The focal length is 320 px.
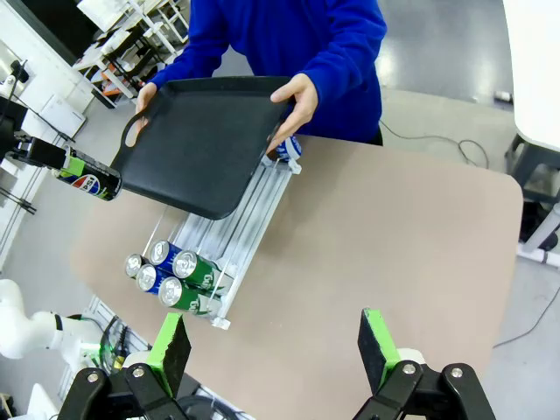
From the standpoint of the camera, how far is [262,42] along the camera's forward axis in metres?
0.642

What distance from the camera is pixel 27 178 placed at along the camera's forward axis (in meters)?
3.038

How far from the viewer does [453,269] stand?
1.609 feet

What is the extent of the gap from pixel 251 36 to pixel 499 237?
65.4 cm

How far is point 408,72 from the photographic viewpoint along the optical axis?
5.995ft

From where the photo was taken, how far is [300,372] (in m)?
0.517

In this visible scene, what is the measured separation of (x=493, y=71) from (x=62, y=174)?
226.4 cm

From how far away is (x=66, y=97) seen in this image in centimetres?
319.3

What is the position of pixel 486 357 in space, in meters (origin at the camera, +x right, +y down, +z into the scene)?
(0.334, 0.226, 0.406)

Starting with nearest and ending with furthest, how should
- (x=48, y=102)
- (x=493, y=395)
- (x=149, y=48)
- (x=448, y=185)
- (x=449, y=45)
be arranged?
1. (x=448, y=185)
2. (x=493, y=395)
3. (x=449, y=45)
4. (x=149, y=48)
5. (x=48, y=102)

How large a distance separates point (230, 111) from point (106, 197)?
0.280 meters

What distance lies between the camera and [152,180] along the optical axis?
0.603 m

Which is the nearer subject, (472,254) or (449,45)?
(472,254)

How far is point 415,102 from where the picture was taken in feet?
5.619

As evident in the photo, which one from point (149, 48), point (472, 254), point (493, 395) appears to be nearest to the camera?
point (472, 254)

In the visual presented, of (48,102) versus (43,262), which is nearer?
(43,262)

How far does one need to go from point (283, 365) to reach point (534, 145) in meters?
1.200

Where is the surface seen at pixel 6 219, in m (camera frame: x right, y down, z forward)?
(-3.376, 0.019, 2.890)

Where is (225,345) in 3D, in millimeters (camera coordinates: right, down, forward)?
(-109, 252, 591)

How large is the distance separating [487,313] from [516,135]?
4.276ft

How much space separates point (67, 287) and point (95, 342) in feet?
5.587

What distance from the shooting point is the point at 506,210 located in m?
0.488
